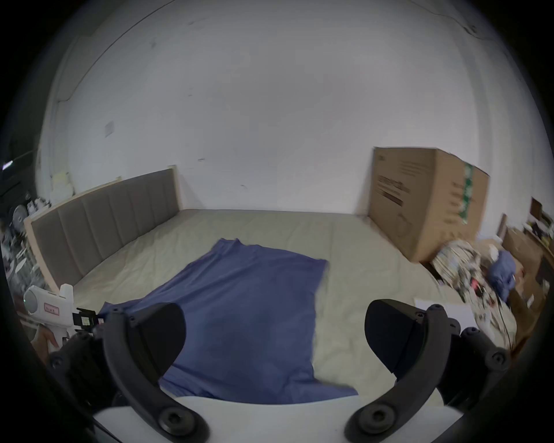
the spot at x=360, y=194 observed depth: 106.2 centimetres
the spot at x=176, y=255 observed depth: 62.1 centimetres
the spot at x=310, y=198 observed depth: 112.1 centimetres
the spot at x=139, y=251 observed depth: 62.4 centimetres
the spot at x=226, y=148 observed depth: 104.9 centimetres
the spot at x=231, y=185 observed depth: 115.2 centimetres
